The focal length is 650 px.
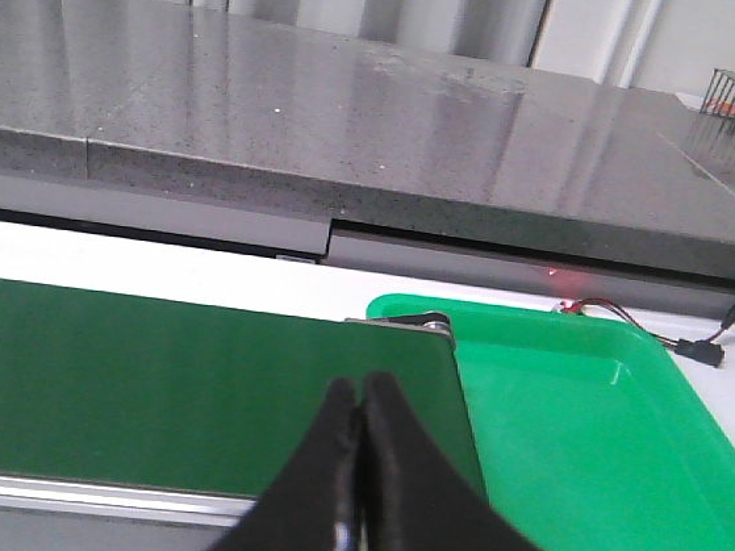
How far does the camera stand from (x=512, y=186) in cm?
64.8

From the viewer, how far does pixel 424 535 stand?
68mm

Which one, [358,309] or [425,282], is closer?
[358,309]

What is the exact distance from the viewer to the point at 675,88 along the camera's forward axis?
1.186 m

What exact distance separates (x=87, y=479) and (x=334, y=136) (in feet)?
1.481

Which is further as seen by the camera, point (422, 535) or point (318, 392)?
point (318, 392)

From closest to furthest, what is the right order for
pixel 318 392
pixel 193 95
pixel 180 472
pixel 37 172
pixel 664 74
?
pixel 180 472 < pixel 318 392 < pixel 37 172 < pixel 193 95 < pixel 664 74

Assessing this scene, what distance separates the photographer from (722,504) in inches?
17.72

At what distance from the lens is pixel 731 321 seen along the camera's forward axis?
64.9 cm

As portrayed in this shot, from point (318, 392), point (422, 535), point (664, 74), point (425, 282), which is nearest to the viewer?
point (422, 535)

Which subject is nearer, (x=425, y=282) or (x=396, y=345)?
(x=396, y=345)

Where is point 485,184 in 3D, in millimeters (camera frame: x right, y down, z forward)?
(117, -90, 638)

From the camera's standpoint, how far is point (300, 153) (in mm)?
618

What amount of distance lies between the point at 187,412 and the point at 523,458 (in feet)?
0.797

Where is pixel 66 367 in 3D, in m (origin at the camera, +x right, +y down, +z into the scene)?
(-0.166, 0.051, 0.360)

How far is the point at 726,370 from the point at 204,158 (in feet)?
1.684

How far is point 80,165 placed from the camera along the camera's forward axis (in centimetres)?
56.4

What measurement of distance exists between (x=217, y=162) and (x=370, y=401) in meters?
0.500

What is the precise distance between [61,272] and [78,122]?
0.139 metres

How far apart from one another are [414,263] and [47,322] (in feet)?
1.151

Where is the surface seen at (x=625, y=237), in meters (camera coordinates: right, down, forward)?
(0.246, -0.037, 0.623)

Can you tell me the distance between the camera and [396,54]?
1044mm

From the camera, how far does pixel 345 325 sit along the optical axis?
441mm
